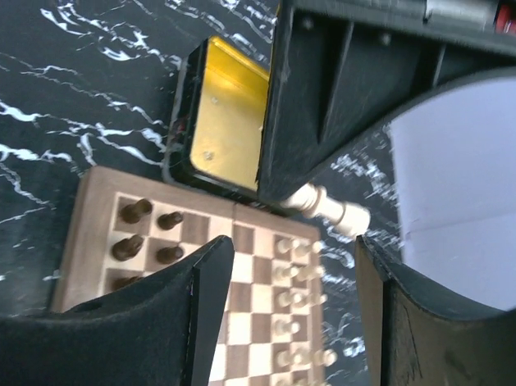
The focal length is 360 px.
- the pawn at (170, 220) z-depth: 12.3 inches
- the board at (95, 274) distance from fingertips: 8.1 inches
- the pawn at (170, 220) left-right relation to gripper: left
